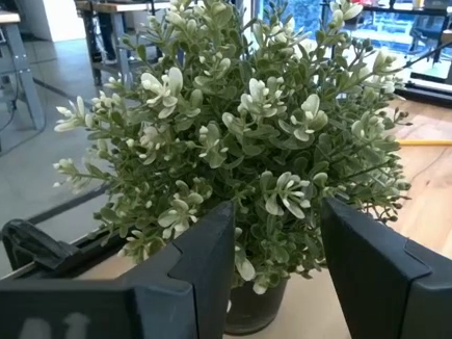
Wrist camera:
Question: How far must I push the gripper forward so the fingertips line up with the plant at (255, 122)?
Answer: approx. 0.038m

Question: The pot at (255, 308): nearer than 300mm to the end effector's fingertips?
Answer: yep

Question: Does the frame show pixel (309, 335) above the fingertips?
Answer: nope

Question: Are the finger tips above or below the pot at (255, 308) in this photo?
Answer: above

